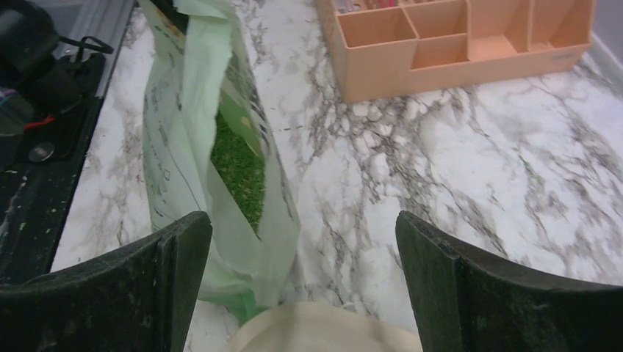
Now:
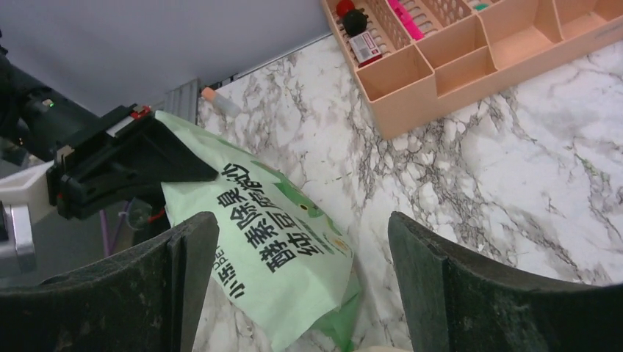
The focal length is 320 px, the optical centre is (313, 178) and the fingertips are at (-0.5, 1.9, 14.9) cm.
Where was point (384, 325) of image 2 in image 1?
[309, 291]
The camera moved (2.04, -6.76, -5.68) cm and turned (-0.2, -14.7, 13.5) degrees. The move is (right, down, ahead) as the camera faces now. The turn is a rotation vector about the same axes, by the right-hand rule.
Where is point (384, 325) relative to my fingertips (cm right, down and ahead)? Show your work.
In image 1: (309, 291)
Lens distortion: small
With the camera's turn undone = (309, 291) rotated by (0.2, 14.7, -13.5) degrees = (420, 282)
Shift in y = 282 − 325 = -43 px
Pixels from centre = 282 − 178 = 104 px
Depth = (focal length × move down − pixels from centre × move ahead) ÷ shift = (320 × (-6.76) − 104 × (-5.68)) ÷ (-43) = (-2163.2 − (-590.72)) ÷ (-43) = -1572.48 ÷ (-43) = 36.6 cm
Right of the camera ≈ 8.2 cm
Down from the camera ≈ 17.1 cm
Offset = (right, down, depth) − fingertips = (8.2, 17.1, 36.6) − (-0.5, 1.9, 14.9) = (8.7, 15.2, 21.7) cm
Between the fingers? no
